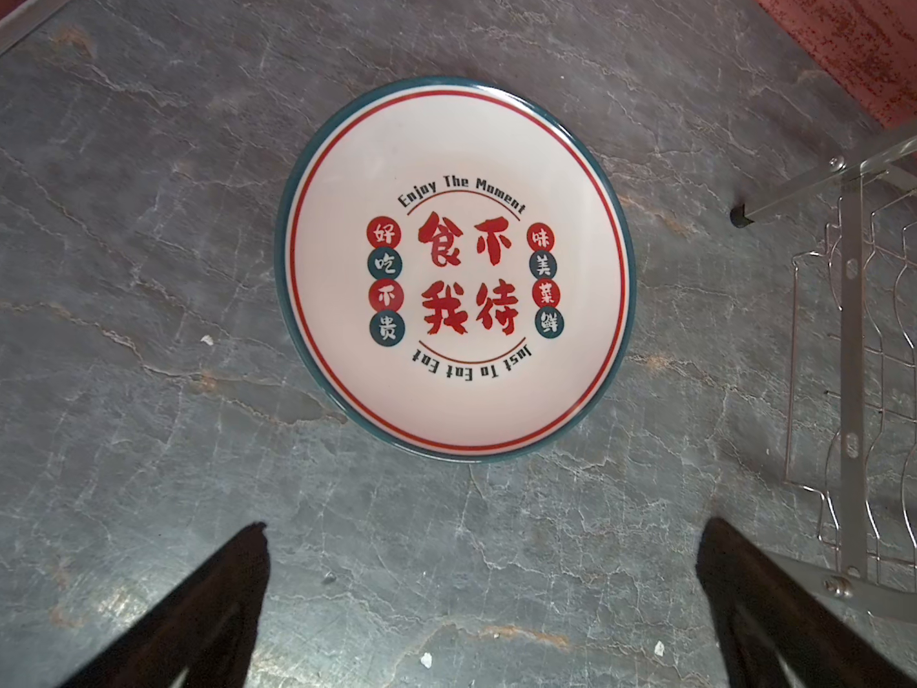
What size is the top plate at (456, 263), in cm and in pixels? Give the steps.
True size ≈ 19.7 cm
Edges: (454, 78), (454, 458)
Size in the image = 458 - 78 = 380 px
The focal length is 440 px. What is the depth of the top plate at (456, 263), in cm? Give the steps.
Depth = focal length * true size / size in the image = 440 * 19.7 / 380 = 22.8 cm
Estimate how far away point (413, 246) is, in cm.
24.5
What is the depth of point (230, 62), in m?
0.25
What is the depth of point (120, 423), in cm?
20.3
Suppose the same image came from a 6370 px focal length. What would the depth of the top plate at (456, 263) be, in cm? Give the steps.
Depth = focal length * true size / size in the image = 6370 * 19.7 / 380 = 330.2 cm
